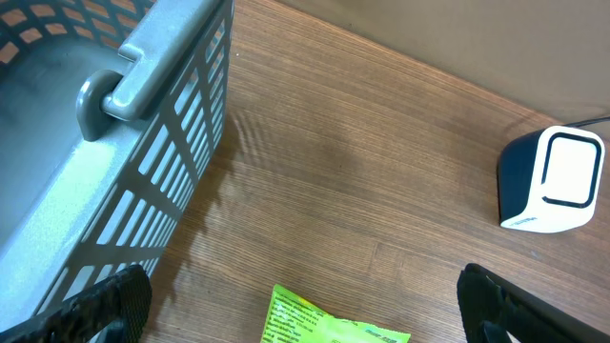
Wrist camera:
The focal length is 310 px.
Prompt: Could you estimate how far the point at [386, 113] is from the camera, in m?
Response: 0.433 metres.

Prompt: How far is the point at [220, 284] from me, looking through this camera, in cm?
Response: 33.6 centimetres.

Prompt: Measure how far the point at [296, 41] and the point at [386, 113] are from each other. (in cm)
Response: 16.5 centimetres.

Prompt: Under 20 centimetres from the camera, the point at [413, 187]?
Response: No.

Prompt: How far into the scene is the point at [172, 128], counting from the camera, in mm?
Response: 166 millimetres.

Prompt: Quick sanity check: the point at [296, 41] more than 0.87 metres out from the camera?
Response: No.

